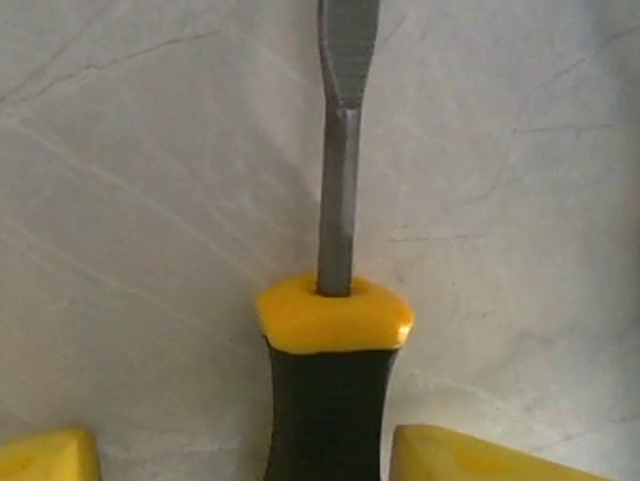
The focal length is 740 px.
1. Which is farther away in this picture, pixel column 633, row 461 or pixel column 98, row 354?
pixel column 633, row 461
2. Estimate the camera's range to pixel column 352, row 291. I need it in centimeters. Just the number.
8.7
3. Need depth of pixel column 607, row 410 from the camera. I need it in centimeters. Just the number.
11.0
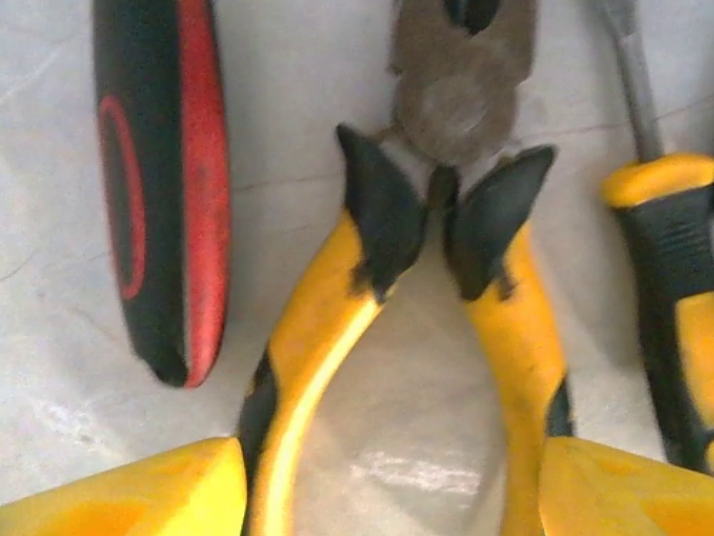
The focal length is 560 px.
4. Which is farther away in this picture, pixel column 13, row 462 or pixel column 126, row 185?
pixel column 13, row 462
5. Estimate the camera's range to pixel column 464, row 182. I need it in centimeters. Just the number.
9.6
6. Need depth of pixel column 42, row 72 from the camera. I need it in centimeters. Just the number.
9.6
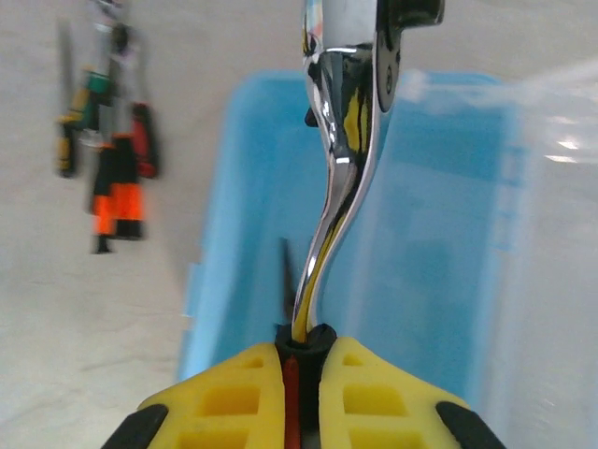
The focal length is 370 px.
7. Which is farther away in this picture, pixel column 268, row 153 or pixel column 339, row 166?
pixel column 268, row 153
8. Estimate the camera's range to pixel column 506, row 18. I need it in centimeters. Just the number.
24.1
9. Need depth of pixel column 359, row 223 from the camera. I need it in centimeters. Just the number.
25.7
